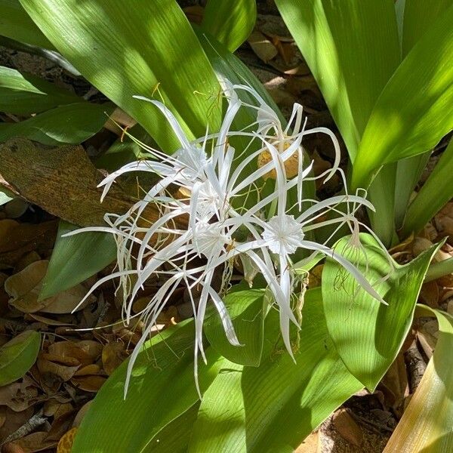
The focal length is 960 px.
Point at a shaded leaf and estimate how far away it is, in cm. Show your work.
Position in the image: (368, 315)
Edge pixels: (360, 380), (375, 240)
Size in pixels = √((375 − 360)² + (380 − 240)²) = 141 px
Real size ≈ 11.3 cm
Distance = focal length × real size / size in pixels = 960 × 11.3 / 141 = 76.9 cm
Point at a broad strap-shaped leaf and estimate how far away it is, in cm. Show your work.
Position in the image: (276, 391)
Edge pixels: (193, 451), (332, 346)
Size in pixels = √((332 − 193)² + (451 − 346)²) = 174 px
Real size ≈ 14.5 cm
Distance = focal length × real size / size in pixels = 960 × 14.5 / 174 = 80.0 cm
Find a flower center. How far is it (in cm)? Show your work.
Position in the image: (283, 234)
Edge pixels: (269, 220), (297, 248)
Size in pixels = √((297 − 269)² + (248 − 220)²) = 40 px
Real size ≈ 2.8 cm
Distance = focal length × real size / size in pixels = 960 × 2.8 / 40 = 67.2 cm
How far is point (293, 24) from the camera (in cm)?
87.6
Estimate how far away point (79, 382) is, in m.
1.038
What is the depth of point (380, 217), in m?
0.987
